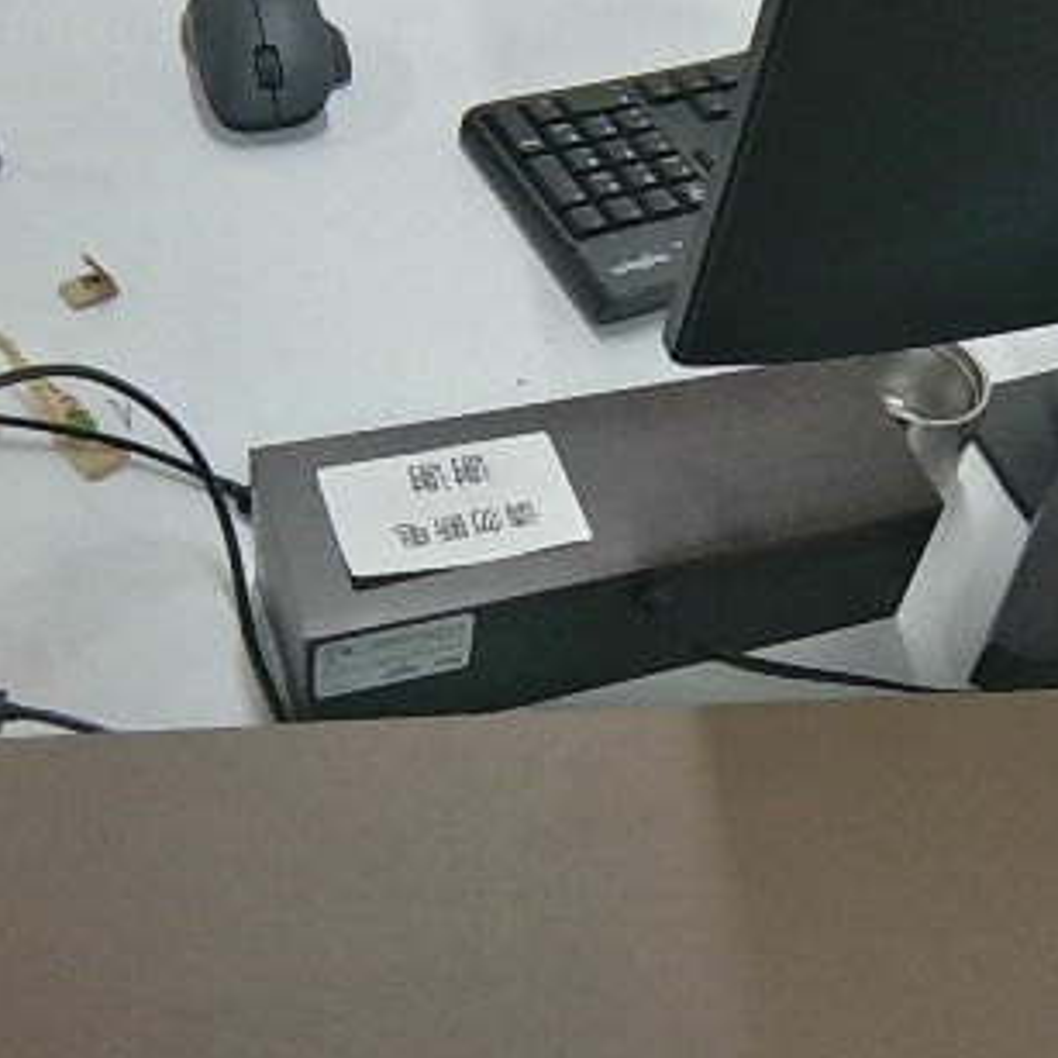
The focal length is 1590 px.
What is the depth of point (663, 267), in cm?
69.5
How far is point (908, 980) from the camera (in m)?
0.412
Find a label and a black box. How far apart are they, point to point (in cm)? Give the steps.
Label: at (460, 518), depth ~ 52.2 cm
Black box: at (701, 553), depth ~ 53.3 cm
Offset across the image ~ 7.9 cm
Depth offset = 53.3 - 52.2 = 1.1 cm
Straight-line distance = sqrt(offset across the image**2 + depth offset**2) = sqrt(7.9**2 + 1.1**2) = 8.0 cm
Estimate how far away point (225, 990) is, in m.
0.375
